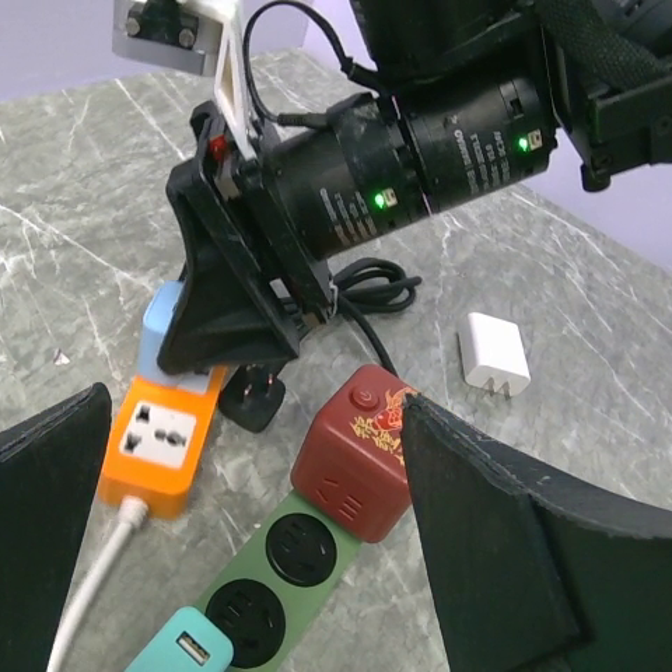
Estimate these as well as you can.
Which direction, as seen by the camera, would carry the green power strip at (298,560) away from the teal USB adapter at (179,651) rather than toward it: left or right? -> Right.
Looking from the camera, on which side of the teal USB adapter at (179,651) would you find the green power strip at (298,560), right or left? -> Right.
In a pixel editor, which arrow, right or left, would you hold to drag a marker placed on the orange strip at (158,448) over to the dark red cube adapter at (354,448)? -> Right.
Bucketing x into two bins where bin 0 is the right half, which does the orange strip at (158,448) fall in, column 0 or column 1? -> Column 1.
Cropping in from just one edge, from which edge, bottom or top, would the teal USB adapter at (179,651) survive longer than the orange strip at (158,448)? -> Top.
